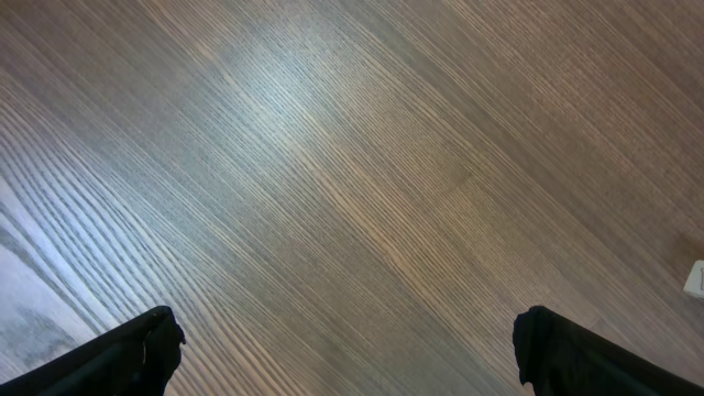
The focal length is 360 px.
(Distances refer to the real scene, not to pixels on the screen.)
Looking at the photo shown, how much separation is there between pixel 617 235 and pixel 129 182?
409 mm

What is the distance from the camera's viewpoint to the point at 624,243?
0.300m

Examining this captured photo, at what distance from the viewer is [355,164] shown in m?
0.294

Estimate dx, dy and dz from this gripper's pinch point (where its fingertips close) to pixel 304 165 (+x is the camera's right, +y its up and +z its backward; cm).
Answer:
(-4.0, 6.1, -19.8)

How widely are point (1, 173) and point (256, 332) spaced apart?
0.797 feet

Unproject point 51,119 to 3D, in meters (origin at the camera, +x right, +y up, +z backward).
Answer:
(-0.247, 0.065, -0.287)

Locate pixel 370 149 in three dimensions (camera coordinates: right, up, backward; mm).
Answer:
(13, 41, -295)

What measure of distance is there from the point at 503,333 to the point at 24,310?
15.36 inches

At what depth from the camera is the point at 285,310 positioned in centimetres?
29.1

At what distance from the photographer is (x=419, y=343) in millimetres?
294

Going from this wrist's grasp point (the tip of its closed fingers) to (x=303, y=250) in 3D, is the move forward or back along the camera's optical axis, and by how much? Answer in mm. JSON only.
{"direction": "forward", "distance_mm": 197}

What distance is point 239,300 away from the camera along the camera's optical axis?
29.0 cm

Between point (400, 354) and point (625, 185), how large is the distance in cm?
23.8

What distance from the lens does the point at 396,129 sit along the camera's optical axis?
0.971 ft

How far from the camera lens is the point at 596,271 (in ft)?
0.980

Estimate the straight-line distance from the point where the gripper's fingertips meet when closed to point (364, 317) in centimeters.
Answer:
20.8

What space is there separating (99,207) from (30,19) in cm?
16.3

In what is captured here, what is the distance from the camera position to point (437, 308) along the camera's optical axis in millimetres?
295

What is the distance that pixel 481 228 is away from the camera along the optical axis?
0.973 ft

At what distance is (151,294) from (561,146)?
0.361 meters

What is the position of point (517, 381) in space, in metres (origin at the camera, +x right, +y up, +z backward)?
(0.137, -0.152, -0.296)

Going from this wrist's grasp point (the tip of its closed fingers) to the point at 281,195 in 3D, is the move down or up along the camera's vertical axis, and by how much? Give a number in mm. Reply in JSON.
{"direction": "up", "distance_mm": 37}
